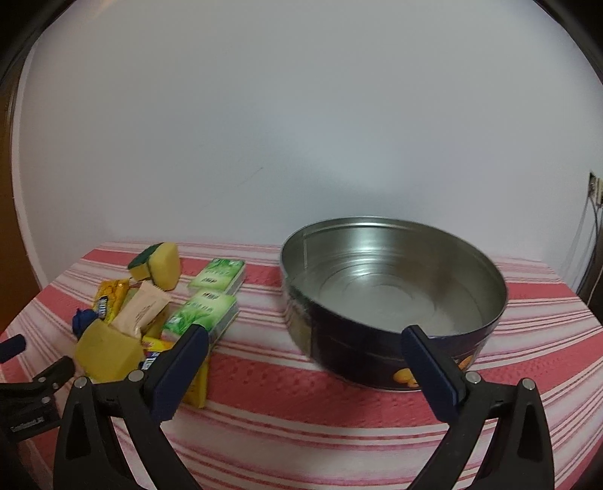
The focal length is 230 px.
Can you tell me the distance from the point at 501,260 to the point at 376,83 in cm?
37.7

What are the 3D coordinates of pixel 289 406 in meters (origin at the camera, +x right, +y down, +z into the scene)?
(-0.009, 0.112, 0.155)

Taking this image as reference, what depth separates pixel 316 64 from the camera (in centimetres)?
23.6

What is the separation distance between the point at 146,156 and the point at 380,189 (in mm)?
415

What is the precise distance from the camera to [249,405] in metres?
0.154

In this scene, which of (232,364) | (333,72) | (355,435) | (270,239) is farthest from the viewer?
(270,239)

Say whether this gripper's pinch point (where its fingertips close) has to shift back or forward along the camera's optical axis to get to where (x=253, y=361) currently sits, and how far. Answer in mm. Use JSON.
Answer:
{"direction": "forward", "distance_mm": 64}

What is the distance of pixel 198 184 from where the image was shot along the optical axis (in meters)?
0.349

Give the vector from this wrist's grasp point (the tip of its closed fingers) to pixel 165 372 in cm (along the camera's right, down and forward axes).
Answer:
(-4.9, 0.3, -6.4)

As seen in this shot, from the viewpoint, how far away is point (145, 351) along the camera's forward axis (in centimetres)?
17.3

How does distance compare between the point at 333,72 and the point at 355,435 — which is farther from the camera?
the point at 333,72

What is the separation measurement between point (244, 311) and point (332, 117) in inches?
10.82

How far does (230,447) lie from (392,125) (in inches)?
15.42

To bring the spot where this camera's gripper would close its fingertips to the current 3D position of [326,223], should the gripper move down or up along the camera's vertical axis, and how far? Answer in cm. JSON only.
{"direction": "up", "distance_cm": 8.1}

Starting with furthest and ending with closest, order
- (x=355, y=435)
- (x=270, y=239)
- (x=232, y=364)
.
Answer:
(x=270, y=239) > (x=232, y=364) > (x=355, y=435)

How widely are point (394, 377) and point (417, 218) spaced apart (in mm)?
254

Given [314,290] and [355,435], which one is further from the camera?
[314,290]

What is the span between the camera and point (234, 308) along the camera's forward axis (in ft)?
0.773

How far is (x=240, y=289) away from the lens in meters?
0.284

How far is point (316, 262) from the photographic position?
0.887 feet

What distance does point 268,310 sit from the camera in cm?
25.2

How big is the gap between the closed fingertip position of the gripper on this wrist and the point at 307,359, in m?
0.086

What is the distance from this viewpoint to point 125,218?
0.408 metres

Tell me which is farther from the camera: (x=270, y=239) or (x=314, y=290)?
(x=270, y=239)

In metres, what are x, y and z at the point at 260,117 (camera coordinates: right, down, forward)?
(-0.058, -0.207, 0.286)

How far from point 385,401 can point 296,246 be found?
0.575ft

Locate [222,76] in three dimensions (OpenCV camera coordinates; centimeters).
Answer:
(-12.0, -28.0, 25.7)
